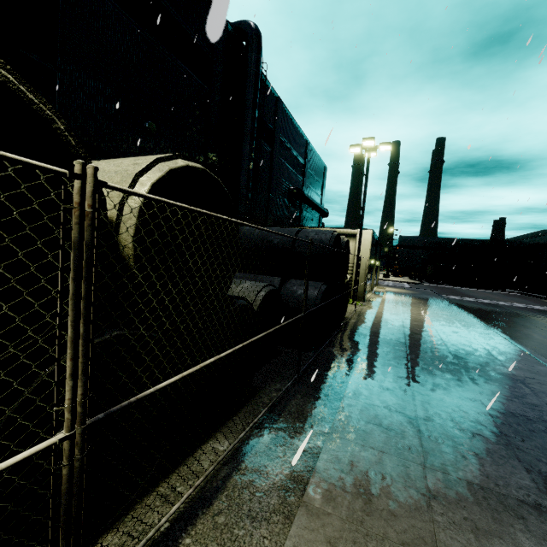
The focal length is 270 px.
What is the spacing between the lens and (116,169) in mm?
2764

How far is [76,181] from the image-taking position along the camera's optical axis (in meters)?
1.60

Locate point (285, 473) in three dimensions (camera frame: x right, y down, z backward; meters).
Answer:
(0.15, 2.50, -3.42)

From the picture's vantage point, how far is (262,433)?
4129 millimetres

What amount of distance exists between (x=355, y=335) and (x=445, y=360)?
3.16m

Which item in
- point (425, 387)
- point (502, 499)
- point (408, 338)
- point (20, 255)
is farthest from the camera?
point (408, 338)

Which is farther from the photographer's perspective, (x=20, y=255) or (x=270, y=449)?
(x=270, y=449)

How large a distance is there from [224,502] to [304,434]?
64.1 inches

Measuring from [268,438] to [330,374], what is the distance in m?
2.81

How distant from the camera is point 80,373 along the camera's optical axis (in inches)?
68.6

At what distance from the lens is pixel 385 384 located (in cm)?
586

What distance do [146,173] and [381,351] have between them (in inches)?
303

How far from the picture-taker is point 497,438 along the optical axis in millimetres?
4273

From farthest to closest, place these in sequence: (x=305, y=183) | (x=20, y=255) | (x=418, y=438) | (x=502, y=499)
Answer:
(x=305, y=183) → (x=418, y=438) → (x=502, y=499) → (x=20, y=255)

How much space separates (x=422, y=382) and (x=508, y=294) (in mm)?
49574

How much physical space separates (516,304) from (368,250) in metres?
20.9

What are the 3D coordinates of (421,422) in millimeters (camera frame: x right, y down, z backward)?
(2448, 2462, -4516)

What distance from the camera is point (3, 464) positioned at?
1.43m

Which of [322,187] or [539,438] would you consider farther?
[322,187]

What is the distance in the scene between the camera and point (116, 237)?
1902 millimetres

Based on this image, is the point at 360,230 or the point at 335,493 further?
the point at 360,230

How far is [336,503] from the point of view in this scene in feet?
9.40

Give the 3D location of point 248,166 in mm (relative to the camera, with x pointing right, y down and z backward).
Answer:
(-1474, -6272, -15992)
